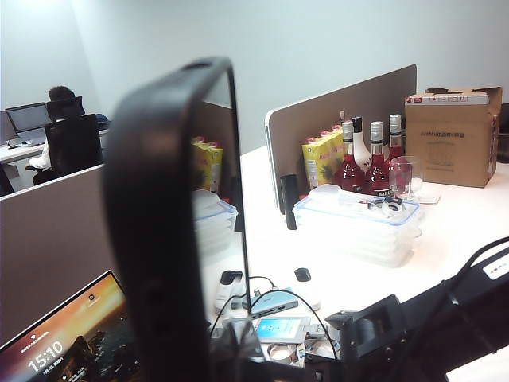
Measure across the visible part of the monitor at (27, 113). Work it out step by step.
Actual span ≈ 23.4 cm
Edges: (26, 105), (31, 129)
Span in pixels = sqrt((31 - 26)^2 + (129 - 105)^2) = 25 px
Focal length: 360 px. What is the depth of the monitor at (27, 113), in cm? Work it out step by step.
Distance from the camera = focal length * actual span / span in pixels = 360 * 23.4 / 25 = 337.0 cm
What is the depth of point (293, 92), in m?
2.673
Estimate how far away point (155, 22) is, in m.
3.375
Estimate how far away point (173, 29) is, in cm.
323.9
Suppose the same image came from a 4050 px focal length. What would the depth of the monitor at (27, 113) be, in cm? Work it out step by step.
Distance from the camera = focal length * actual span / span in pixels = 4050 * 23.4 / 25 = 3790.8 cm
